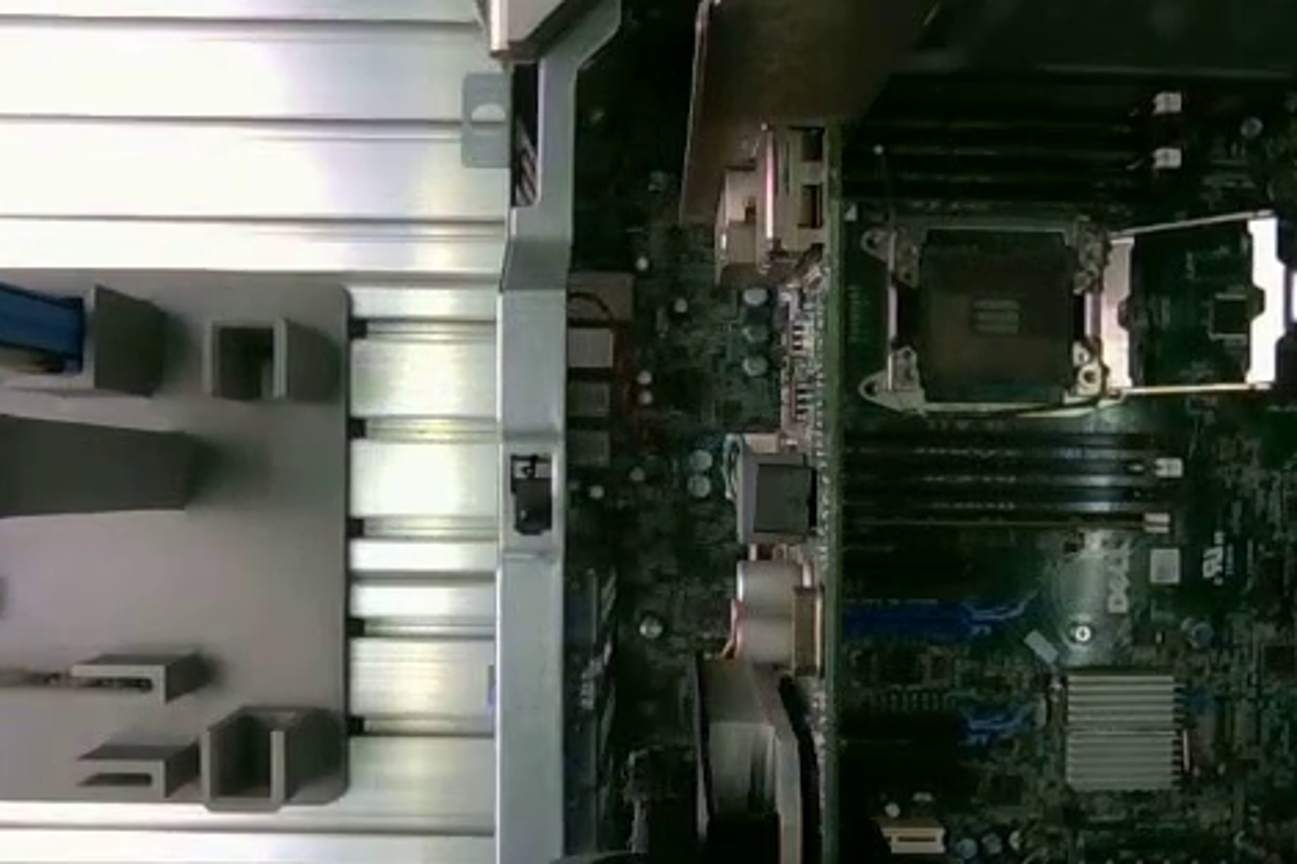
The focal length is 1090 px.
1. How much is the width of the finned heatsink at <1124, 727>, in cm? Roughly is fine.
4
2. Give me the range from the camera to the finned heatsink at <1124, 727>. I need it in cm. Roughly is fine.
42
